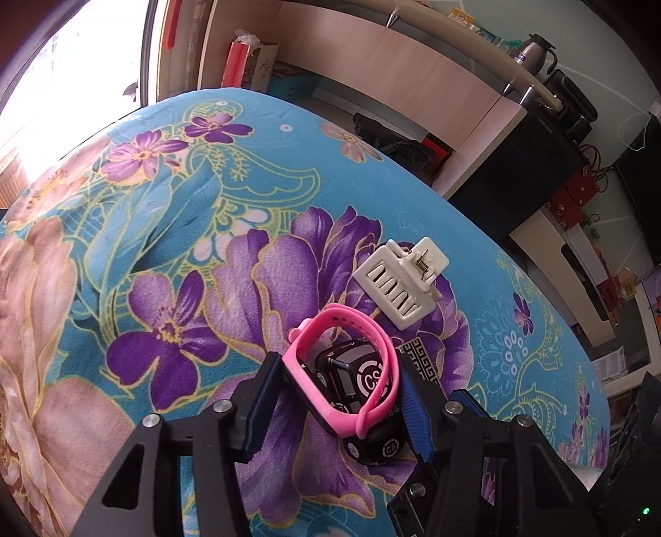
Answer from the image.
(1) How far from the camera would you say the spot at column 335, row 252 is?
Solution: 174 mm
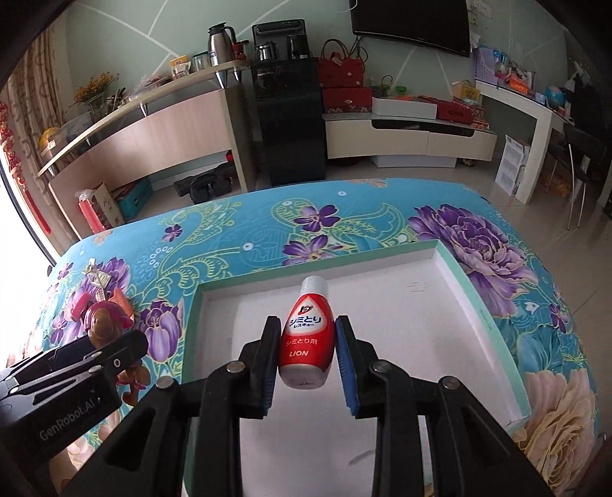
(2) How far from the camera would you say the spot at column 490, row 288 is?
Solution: 225 mm
